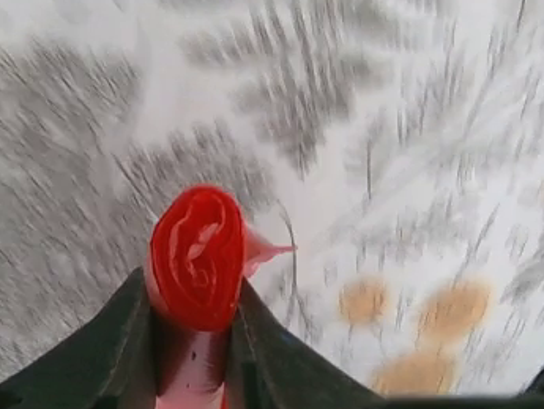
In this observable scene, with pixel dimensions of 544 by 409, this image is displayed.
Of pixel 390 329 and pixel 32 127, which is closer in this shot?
pixel 32 127

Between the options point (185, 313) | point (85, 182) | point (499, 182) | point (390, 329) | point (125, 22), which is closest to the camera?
point (185, 313)

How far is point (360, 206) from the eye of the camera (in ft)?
0.688

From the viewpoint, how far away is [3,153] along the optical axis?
170mm

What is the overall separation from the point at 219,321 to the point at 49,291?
0.319 feet

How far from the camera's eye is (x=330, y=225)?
211 millimetres

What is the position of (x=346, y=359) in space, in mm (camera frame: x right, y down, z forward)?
(29, 61, 248)

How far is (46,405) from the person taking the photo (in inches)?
2.73

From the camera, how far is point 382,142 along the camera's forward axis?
0.199m

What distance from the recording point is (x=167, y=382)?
0.443ft

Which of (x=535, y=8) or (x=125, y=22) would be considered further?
(x=535, y=8)

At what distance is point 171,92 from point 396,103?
69mm

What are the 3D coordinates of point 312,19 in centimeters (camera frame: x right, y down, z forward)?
(1.1, -5.0, 17.2)

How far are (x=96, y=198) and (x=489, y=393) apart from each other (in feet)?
0.671

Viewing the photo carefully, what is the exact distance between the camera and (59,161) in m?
0.175

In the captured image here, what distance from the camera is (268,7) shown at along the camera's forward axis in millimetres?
167

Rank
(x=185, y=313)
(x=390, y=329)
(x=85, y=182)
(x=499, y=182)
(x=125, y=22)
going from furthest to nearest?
(x=390, y=329)
(x=499, y=182)
(x=85, y=182)
(x=125, y=22)
(x=185, y=313)

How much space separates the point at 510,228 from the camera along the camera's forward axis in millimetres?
231

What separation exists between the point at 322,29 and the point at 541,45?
0.226ft

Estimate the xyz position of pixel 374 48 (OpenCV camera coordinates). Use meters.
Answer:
(0.029, -0.044, 0.181)

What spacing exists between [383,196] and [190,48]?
83 mm

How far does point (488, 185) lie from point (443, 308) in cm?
5.4

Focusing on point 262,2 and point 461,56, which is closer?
point 262,2
